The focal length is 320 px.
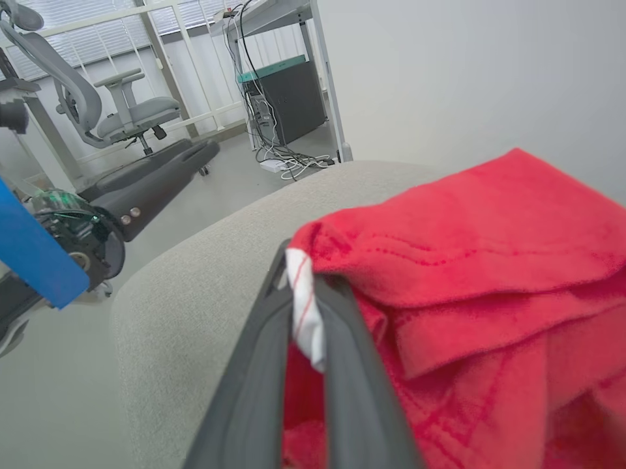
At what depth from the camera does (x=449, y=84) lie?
0.69 meters

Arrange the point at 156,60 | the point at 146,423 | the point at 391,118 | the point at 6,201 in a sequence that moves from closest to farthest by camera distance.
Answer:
the point at 6,201 < the point at 146,423 < the point at 391,118 < the point at 156,60

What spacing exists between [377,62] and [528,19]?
0.37 metres

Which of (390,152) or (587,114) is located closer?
(587,114)

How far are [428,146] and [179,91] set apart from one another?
8.475 ft

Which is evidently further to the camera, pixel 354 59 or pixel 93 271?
pixel 354 59

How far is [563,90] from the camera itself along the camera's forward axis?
0.53 m

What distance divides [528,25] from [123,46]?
111.53 inches

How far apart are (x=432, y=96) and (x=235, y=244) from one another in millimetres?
603

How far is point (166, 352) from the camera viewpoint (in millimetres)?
289

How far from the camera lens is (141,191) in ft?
0.58

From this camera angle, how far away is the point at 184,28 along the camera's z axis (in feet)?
8.39

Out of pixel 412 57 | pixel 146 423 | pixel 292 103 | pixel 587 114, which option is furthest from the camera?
pixel 292 103

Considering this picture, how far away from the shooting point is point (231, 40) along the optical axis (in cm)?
176.4

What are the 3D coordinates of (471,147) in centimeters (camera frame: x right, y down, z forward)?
(35.8, -19.7, 71.7)

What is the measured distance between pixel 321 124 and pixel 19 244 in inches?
96.39

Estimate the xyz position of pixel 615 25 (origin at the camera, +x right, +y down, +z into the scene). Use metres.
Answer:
(0.442, -0.306, 0.439)

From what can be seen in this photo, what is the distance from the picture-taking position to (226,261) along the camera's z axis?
394 millimetres

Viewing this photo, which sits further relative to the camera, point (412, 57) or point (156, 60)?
point (156, 60)

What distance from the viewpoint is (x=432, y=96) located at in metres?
0.75

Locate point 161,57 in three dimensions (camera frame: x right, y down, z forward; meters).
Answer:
(-1.256, -1.467, 2.565)

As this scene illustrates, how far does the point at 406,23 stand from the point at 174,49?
8.418 ft

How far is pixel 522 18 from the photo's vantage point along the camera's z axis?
20.92 inches
